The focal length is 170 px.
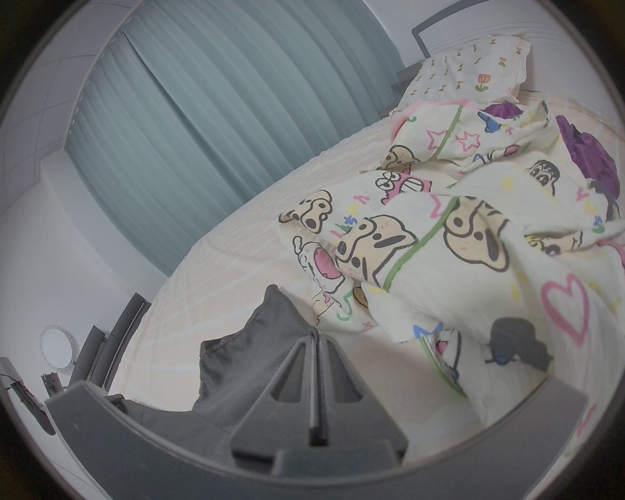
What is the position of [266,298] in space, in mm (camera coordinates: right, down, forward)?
(-53, 57, 189)

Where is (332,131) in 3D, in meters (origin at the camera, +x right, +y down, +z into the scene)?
(0.144, -0.843, 1.047)

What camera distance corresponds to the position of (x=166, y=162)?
3.454 feet

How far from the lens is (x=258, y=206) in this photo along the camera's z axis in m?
0.688

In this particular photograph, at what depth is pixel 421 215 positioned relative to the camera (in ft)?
0.260

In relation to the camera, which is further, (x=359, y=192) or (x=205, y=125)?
(x=205, y=125)

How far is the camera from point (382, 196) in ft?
0.357

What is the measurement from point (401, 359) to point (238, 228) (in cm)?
62.6

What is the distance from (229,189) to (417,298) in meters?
1.496

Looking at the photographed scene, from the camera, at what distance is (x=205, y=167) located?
3.724 feet

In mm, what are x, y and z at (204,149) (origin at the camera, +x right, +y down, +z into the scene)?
(-834, -780, 1051)

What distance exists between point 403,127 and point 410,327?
0.514ft

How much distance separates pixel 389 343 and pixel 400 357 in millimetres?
13

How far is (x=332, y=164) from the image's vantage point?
1.719ft

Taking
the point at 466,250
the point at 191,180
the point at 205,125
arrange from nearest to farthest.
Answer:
the point at 466,250
the point at 205,125
the point at 191,180

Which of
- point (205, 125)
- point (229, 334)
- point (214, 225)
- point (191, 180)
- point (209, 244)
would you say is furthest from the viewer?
point (214, 225)

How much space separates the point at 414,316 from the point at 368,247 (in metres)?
0.041

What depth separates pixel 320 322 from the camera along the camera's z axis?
0.135 metres

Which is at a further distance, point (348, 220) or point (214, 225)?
point (214, 225)

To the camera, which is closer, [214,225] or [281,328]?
[281,328]

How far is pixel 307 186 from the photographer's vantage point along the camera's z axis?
47.7 cm

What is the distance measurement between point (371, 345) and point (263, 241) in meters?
0.302

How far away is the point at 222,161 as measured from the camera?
1.125m
